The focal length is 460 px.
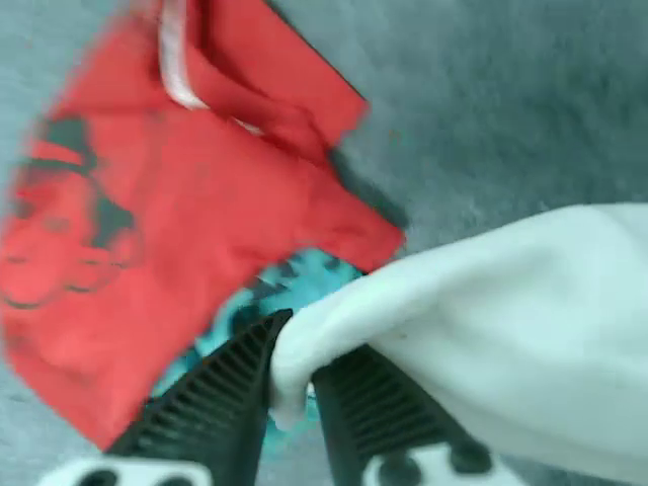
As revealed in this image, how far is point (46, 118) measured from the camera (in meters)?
0.255

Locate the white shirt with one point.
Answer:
(506, 325)

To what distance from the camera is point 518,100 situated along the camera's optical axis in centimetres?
23.6

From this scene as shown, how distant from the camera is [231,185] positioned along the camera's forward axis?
21.4 cm

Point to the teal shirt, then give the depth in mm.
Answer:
(295,278), 214 mm

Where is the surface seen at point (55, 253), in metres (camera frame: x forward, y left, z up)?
(0.226, 0.131, -0.005)

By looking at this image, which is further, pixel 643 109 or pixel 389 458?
pixel 643 109

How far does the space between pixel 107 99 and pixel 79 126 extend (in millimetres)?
20

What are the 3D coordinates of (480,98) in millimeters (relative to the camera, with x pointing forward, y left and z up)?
(238, -82, 75)

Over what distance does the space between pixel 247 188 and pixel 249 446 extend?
0.140 metres

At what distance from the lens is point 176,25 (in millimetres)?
231

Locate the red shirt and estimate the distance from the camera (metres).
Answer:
(172,223), 0.216 metres

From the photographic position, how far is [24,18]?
0.264 meters

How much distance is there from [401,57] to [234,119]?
0.307 feet

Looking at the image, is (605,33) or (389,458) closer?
(389,458)

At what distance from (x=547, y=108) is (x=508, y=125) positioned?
2.0 cm

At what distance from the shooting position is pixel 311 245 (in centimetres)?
21.5

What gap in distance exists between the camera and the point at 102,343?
0.213 m

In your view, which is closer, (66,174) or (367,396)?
(367,396)

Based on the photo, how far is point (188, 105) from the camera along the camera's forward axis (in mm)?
231
